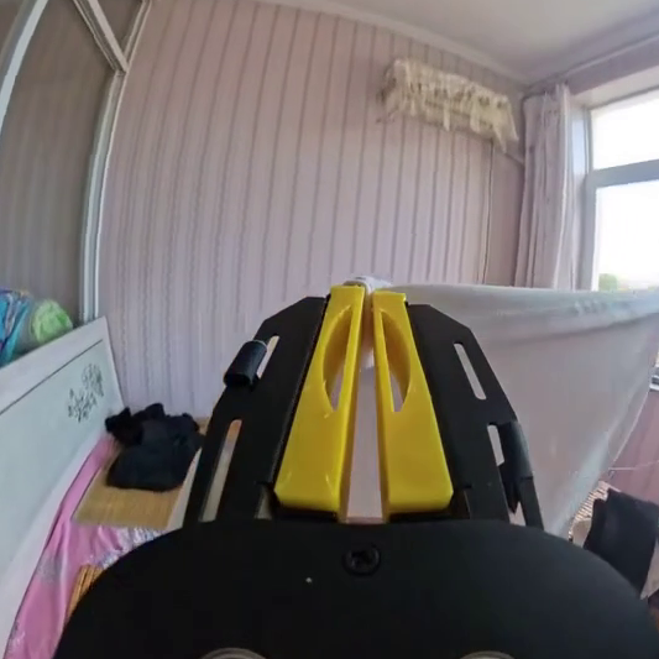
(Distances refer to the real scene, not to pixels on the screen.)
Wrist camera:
The spot at pixel (x=88, y=334) and the spot at pixel (x=135, y=402) are 2.1 feet apart.
The photo places the spot at pixel (x=448, y=249) at a depth of 8.3 feet.
Straight-line distance, the spot at pixel (x=493, y=26) to the spot at pixel (x=526, y=14): 1.0 feet.
The z-distance from the camera to the spot at pixel (x=526, y=14) is 5.0 feet.
Judging by eye, the spot at pixel (x=88, y=334) is 6.0 feet from the camera.
The camera is separated from the spot at pixel (x=191, y=272) by 7.1 feet.
Looking through the camera, the spot at pixel (x=422, y=199) is about 7.8 feet away.
The spot at pixel (x=493, y=26) lies at roughly 5.8 feet from the camera.
